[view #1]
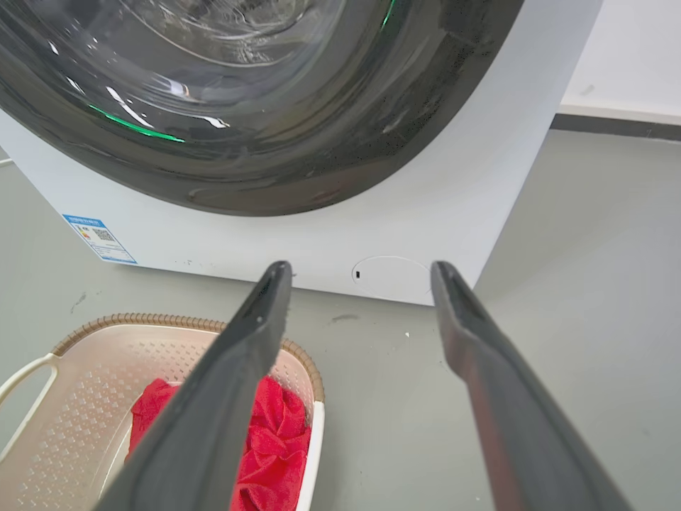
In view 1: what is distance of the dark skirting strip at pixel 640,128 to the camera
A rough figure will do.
~32 inches.
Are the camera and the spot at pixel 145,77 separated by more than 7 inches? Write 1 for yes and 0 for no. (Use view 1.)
1
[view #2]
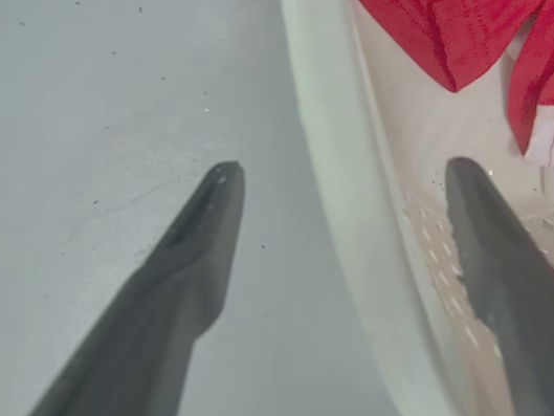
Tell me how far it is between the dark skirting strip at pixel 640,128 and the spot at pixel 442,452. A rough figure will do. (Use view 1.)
~36 inches.
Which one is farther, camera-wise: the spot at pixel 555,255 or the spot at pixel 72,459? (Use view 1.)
The spot at pixel 555,255.
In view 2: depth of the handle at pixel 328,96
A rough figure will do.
~3 inches.
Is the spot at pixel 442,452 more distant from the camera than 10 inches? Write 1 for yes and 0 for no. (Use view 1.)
1
